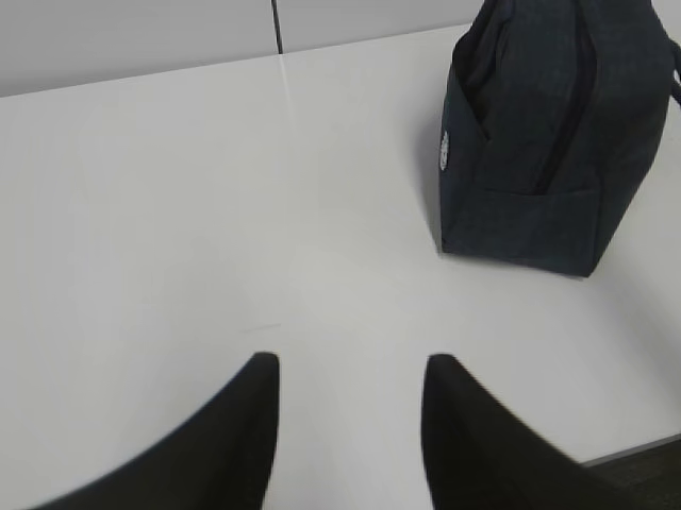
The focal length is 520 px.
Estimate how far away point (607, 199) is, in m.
0.40
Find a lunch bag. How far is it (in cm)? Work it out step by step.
Location: (548, 139)
Edge pixels: (441, 134), (660, 139)
Size in pixels = √((660 − 441)² + (139 − 134)²) = 219 px
True size ≈ 16.8 cm
Distance from the camera = focal length × true size ÷ size in pixels = 520 × 16.8 ÷ 219 = 39.9 cm
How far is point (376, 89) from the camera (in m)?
0.66
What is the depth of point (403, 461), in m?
0.36
